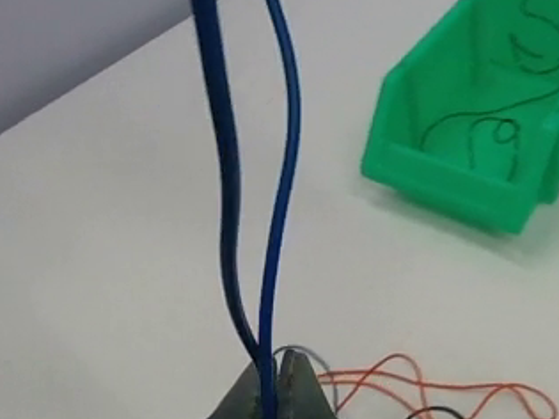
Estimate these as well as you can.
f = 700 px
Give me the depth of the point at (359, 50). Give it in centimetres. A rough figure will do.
64
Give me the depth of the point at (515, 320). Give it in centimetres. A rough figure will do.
41
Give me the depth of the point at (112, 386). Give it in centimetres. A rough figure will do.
44
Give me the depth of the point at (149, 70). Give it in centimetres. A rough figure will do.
69
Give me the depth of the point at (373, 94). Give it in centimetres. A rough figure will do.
59
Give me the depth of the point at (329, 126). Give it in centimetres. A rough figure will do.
57
